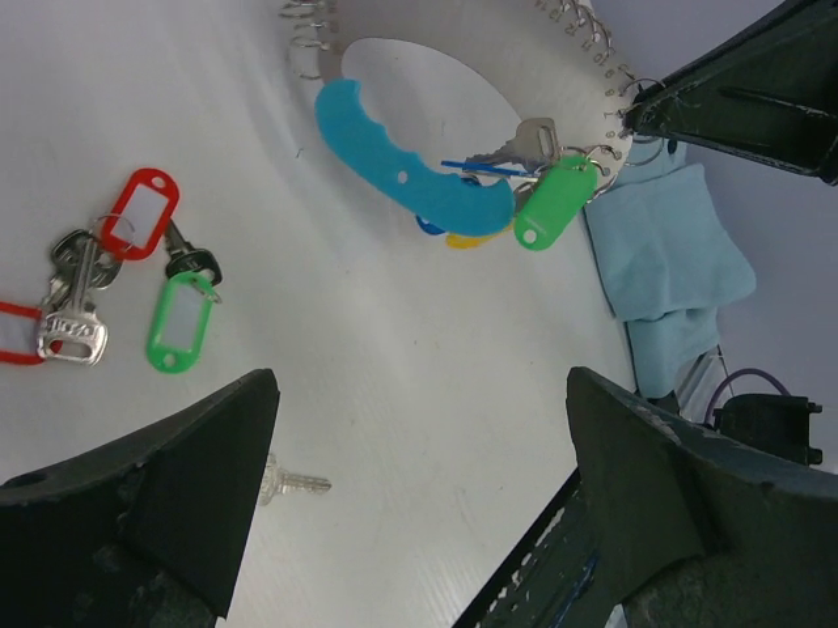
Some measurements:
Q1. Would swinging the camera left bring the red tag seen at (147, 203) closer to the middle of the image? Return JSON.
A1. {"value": "yes"}

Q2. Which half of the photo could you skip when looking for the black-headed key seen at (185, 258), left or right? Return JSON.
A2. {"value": "right"}

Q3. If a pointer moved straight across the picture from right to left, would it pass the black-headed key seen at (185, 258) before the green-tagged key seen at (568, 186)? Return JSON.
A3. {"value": "no"}

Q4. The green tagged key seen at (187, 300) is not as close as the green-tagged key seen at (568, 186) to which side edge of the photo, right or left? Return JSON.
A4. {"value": "right"}

